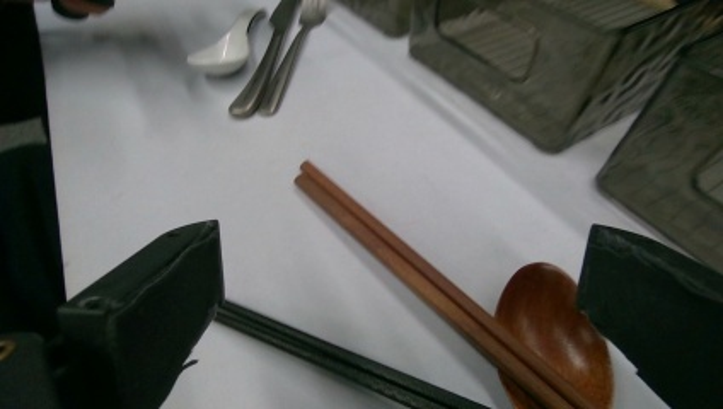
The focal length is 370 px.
How far into the scene is the black chopsticks at (341,362), counting from the camera?
(A) 143 mm (B) 77 mm
Answer: A
How far into the scene is the wooden spoon at (553,346), counting from the camera?
(A) 135 mm (B) 28 mm (C) 61 mm
Answer: A
How far into the scene is the spot at pixel (222,368), counting from the camera?
(A) 397 mm (B) 148 mm (C) 650 mm (D) 243 mm
Answer: B
How far into the scene is the spot at pixel (340,63), counting from the camera?
(A) 539 mm (B) 297 mm (C) 163 mm
Answer: B
How far into the scene is the spot at pixel (422,357), counting from the camera?
(A) 149 mm (B) 79 mm (C) 283 mm (D) 41 mm
Answer: A
